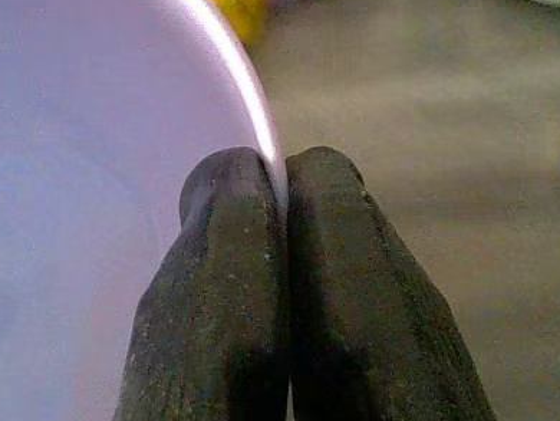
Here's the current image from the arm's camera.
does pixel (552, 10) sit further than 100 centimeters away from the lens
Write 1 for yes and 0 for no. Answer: 0
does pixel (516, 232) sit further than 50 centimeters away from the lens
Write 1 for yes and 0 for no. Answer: 0
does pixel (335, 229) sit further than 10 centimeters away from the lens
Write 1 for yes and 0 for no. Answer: 0
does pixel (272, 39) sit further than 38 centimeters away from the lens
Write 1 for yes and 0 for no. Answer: 1
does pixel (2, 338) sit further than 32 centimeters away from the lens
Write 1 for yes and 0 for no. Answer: 0
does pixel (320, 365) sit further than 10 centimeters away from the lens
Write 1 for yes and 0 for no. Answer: 0
